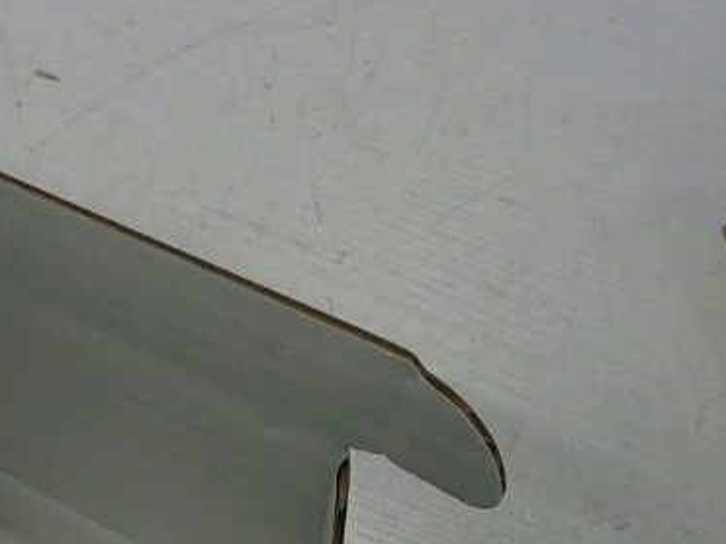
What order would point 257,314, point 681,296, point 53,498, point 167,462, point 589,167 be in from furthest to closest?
point 589,167 > point 681,296 > point 53,498 > point 167,462 > point 257,314

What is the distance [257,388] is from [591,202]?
0.169m

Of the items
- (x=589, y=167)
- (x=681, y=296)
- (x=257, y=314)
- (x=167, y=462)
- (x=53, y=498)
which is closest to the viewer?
(x=257, y=314)

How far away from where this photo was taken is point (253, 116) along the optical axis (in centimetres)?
28.5

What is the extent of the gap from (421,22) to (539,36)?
46mm

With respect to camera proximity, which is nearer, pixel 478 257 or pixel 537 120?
pixel 478 257

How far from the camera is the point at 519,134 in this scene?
276 mm

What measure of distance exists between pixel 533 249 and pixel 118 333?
15.4 cm

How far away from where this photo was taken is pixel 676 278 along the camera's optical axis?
244 mm

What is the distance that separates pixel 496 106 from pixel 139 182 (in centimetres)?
13.1

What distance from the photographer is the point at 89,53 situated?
1.002 ft

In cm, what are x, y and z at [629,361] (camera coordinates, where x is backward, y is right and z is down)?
(-23.1, 7.8, 2.6)

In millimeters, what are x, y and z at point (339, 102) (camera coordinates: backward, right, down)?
(-287, -9, -63)

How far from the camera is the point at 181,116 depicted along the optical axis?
28.6 cm

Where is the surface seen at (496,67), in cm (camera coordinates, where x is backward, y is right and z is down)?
(-29.3, 5.0, -7.7)

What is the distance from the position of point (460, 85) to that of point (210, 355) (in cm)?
19.3

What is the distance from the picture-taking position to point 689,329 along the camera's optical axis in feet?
0.771

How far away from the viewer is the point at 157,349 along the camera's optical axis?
0.132 m

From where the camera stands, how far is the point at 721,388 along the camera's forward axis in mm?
225

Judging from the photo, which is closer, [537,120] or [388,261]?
[388,261]

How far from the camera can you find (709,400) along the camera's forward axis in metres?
0.224

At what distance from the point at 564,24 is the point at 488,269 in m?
0.116

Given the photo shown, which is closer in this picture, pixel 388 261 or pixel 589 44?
pixel 388 261
